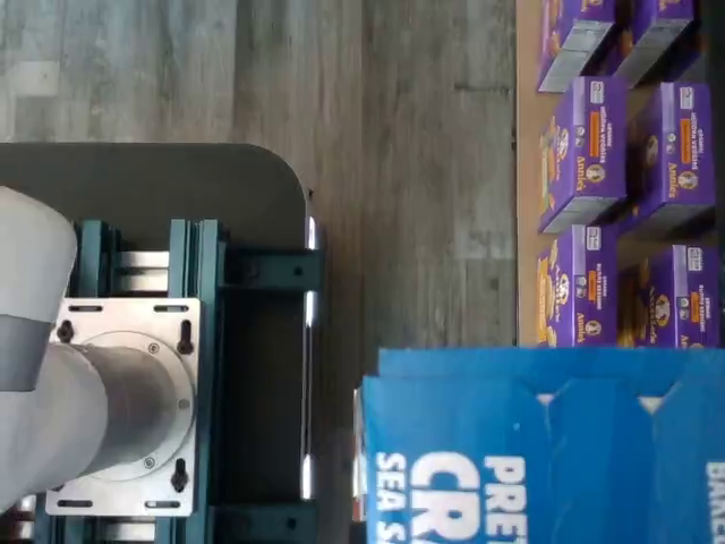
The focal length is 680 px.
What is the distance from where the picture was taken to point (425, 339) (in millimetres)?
998

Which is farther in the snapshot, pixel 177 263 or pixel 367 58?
pixel 367 58

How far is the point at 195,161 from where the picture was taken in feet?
2.284

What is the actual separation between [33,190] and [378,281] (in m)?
0.482

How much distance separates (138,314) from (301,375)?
6.45 inches

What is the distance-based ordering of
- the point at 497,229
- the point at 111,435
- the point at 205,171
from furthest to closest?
1. the point at 497,229
2. the point at 205,171
3. the point at 111,435

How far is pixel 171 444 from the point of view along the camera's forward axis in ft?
1.907

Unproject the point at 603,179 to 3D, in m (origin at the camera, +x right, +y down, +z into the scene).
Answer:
(0.251, -0.114, 0.745)

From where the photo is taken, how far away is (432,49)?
1.065m

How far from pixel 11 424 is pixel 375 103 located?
2.680 feet

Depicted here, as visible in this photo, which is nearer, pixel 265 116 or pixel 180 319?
pixel 180 319

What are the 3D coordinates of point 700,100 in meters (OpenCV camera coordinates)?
(0.361, -0.202, 0.756)

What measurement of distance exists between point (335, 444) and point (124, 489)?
1.404 ft

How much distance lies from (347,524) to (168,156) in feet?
1.846

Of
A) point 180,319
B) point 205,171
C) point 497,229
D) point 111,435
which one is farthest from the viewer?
point 497,229

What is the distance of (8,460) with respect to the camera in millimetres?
338

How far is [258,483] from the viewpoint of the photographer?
0.651m

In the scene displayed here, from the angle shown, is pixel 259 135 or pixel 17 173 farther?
pixel 259 135

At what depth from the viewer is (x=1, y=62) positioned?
109.0 cm

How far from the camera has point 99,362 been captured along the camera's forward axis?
47.9cm

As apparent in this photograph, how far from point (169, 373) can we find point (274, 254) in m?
0.150

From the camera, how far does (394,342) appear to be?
3.277ft

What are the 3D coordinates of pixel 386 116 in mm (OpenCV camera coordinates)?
(23, -258, 1051)
